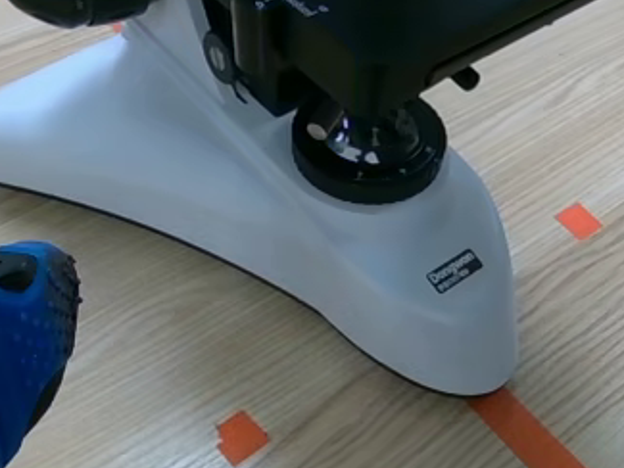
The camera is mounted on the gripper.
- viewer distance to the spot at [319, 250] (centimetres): 31.6
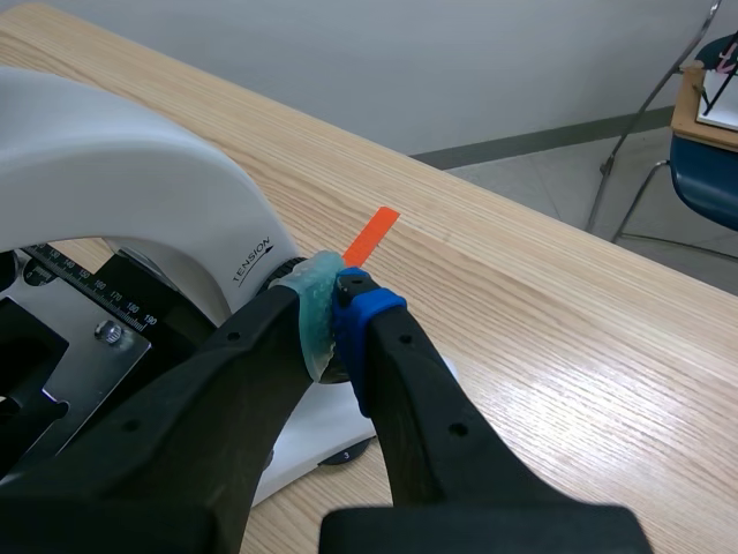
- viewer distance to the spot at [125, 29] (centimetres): 87.7
